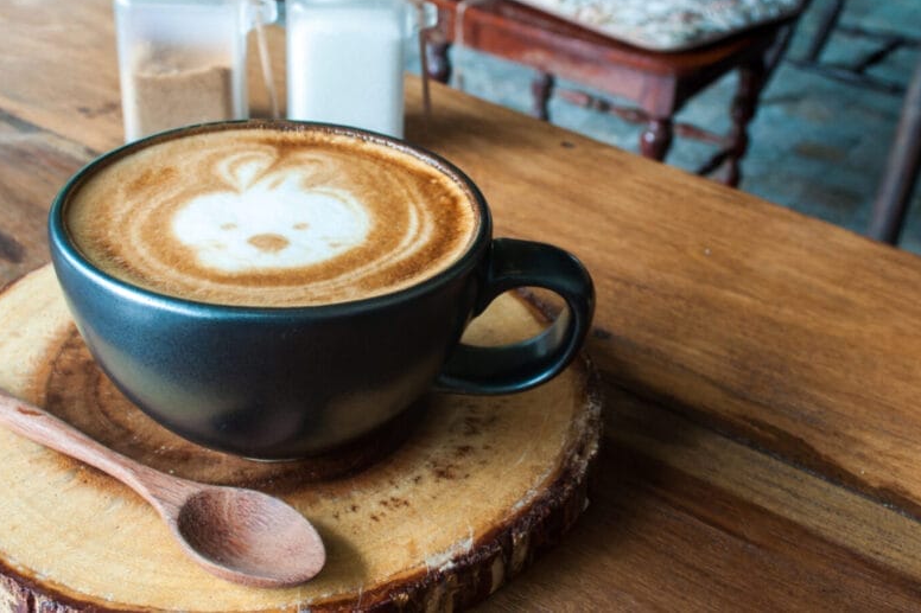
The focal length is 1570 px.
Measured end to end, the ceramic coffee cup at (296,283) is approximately 0.132 m.
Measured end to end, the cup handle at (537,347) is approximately 0.043 m.
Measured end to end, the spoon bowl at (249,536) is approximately 0.036 m.
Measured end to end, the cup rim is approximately 0.105 m.
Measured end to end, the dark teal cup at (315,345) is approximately 0.119 m.
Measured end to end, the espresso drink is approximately 0.105 m.
